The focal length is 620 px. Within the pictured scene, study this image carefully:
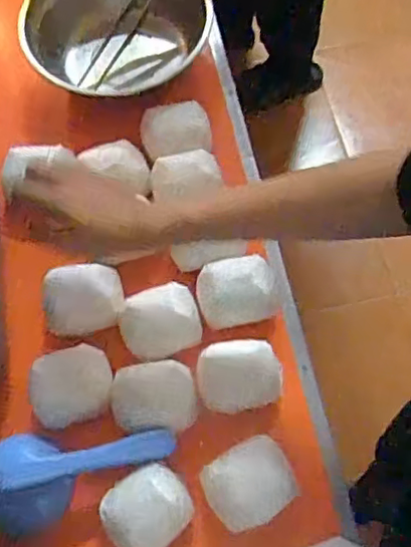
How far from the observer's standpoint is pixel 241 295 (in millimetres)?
645

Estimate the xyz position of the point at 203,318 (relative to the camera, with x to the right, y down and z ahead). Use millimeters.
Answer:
(-2, 47, 645)

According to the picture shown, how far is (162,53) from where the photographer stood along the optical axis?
2.770 ft

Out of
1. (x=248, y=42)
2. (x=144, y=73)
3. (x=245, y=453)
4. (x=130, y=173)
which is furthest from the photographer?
(x=248, y=42)

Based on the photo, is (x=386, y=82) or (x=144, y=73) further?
(x=386, y=82)

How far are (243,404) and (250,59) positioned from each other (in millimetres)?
1429

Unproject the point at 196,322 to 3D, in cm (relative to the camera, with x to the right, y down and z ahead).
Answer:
(-0.9, 5.1, 64.3)

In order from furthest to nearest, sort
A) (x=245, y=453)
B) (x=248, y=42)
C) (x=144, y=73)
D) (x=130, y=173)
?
(x=248, y=42) → (x=144, y=73) → (x=130, y=173) → (x=245, y=453)

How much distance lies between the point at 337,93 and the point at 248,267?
134.3 cm

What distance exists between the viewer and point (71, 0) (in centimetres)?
82.9

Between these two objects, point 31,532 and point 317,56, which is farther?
point 317,56

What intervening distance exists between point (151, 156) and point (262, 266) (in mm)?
202

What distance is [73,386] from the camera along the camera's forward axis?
2.077ft

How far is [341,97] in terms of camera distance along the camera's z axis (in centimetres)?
185.6

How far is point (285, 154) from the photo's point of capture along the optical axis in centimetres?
184.2

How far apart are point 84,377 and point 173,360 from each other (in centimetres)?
9.2

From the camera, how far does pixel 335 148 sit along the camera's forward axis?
179.5 centimetres

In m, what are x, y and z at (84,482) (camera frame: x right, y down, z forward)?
(-0.120, 0.210, 0.621)

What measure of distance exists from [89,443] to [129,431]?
4.0cm

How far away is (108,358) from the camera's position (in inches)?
26.42

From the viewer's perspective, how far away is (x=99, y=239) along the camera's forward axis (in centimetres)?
58.7

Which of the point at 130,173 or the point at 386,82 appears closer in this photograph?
the point at 130,173

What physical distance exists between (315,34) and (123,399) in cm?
146.2
